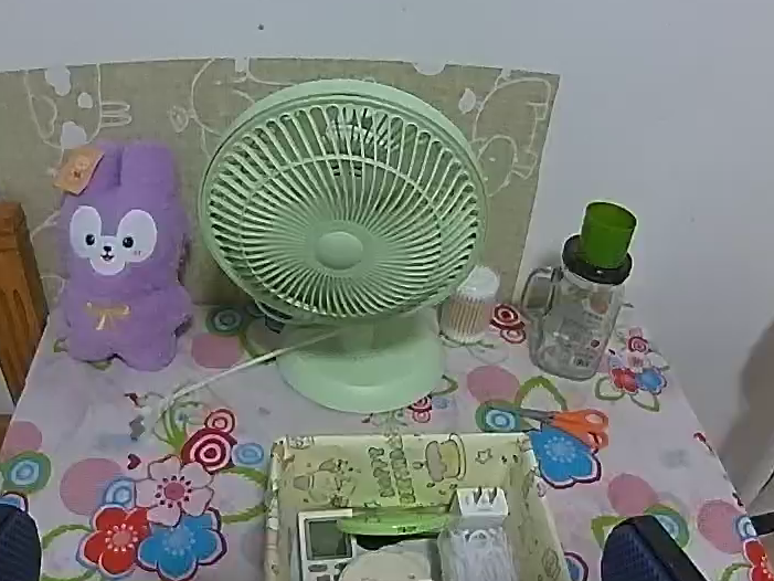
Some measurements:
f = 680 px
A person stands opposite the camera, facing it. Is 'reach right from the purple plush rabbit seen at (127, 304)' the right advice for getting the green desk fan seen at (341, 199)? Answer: No
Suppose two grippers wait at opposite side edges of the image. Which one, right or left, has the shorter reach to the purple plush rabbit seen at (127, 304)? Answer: Left
